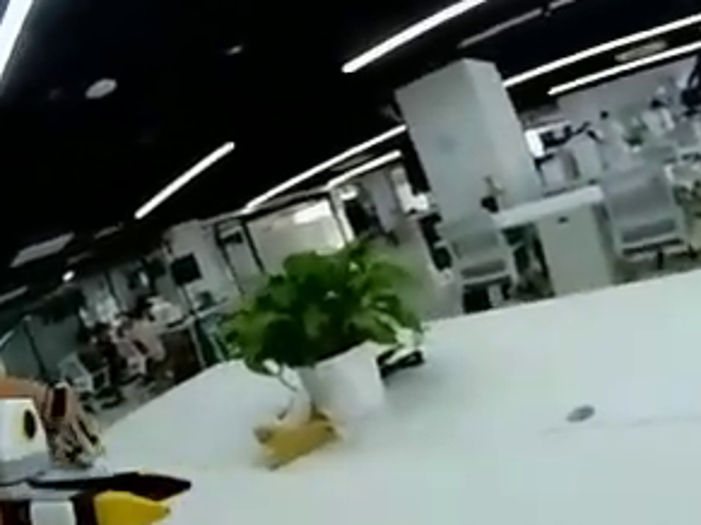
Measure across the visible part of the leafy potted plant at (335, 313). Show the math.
Actual size ≈ 26.5 cm
Endpoints: (297, 374), (374, 252)
Size in pixels = √((374 − 297)² + (374 − 252)²) = 144 px
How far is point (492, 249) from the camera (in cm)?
357.1
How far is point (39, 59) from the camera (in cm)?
237.1
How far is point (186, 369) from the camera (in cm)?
571.2
